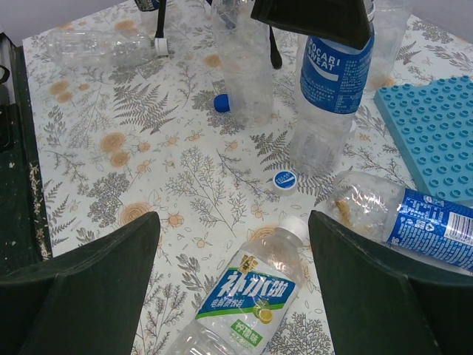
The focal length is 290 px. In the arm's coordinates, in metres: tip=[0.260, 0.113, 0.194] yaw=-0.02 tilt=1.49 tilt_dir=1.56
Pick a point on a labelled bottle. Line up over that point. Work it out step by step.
Labelled bottle: at (240, 314)
Spot straight below the gripper: (250, 283)
Error right in the image ≈ -0.009 m
Error up in the image ≈ -0.024 m
Image right, in the arm's axes = (cos(yaw), sin(yaw)) = (cos(-0.02), sin(-0.02)) = (1.000, -0.020)
Image up, in the arm's axes = (-sin(yaw), cos(yaw)) = (0.020, 1.000)
Move = error right · image right + error up · image up = -0.009 · (1.000, -0.020) + (-0.024) · (0.020, 1.000) = (-0.009, -0.024) m
Target = tip + move = (0.260, 0.113) + (-0.009, -0.024) = (0.251, 0.089) m
Distance to move = √((-0.009)² + (-0.024)²) = 0.026 m
Lined up before moving (within 0.02 m)? 0.026 ≥ 0.02, so no
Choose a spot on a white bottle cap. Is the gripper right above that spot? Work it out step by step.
White bottle cap: at (284, 180)
Spot straight below the gripper: (250, 283)
Error right in the image ≈ 0.041 m
Error up in the image ≈ 0.134 m
Image right, in the arm's axes = (cos(yaw), sin(yaw)) = (cos(-0.02), sin(-0.02)) = (1.000, -0.020)
Image up, in the arm's axes = (-sin(yaw), cos(yaw)) = (0.020, 1.000)
Move = error right · image right + error up · image up = 0.041 · (1.000, -0.020) + 0.134 · (0.020, 1.000) = (0.044, 0.133) m
Target = tip + move = (0.260, 0.113) + (0.044, 0.133) = (0.304, 0.246) m
Distance to move = √(0.044² + 0.133²) = 0.140 m
Lined up (within 0.02 m)? 0.140 ≥ 0.02, so no
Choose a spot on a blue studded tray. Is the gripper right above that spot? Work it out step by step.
Blue studded tray: at (429, 117)
Spot straight below the gripper: (250, 283)
Error right in the image ≈ 0.234 m
Error up in the image ≈ 0.210 m
Image right, in the arm's axes = (cos(yaw), sin(yaw)) = (cos(-0.02), sin(-0.02)) = (1.000, -0.020)
Image up, in the arm's axes = (-sin(yaw), cos(yaw)) = (0.020, 1.000)
Move = error right · image right + error up · image up = 0.234 · (1.000, -0.020) + 0.210 · (0.020, 1.000) = (0.238, 0.205) m
Target = tip + move = (0.260, 0.113) + (0.238, 0.205) = (0.498, 0.318) m
Distance to move = √(0.238² + 0.205²) = 0.314 m
Lined up (within 0.02 m)? 0.314 ≥ 0.02, so no
